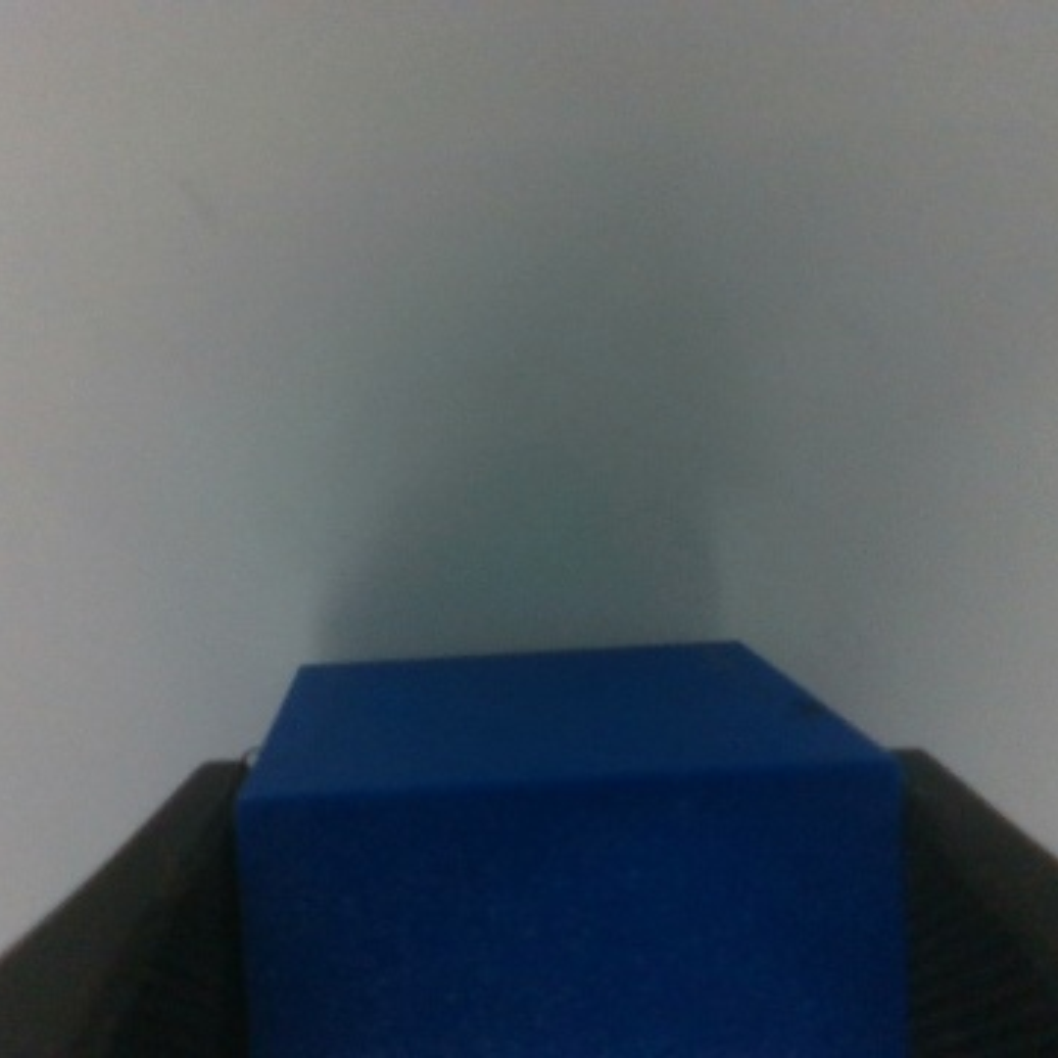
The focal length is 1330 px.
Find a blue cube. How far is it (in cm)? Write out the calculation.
Position in the image: (568, 839)
Opposite edges: (239, 850), (900, 850)
Size in the image = 900 - 239 = 661 px
Physical size: about 5.3 cm
Distance = focal length * physical size / size in the image = 1330 * 5.3 / 661 = 10.7 cm
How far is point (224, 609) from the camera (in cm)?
16.6
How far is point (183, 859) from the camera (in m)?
0.098
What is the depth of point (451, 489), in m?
0.165
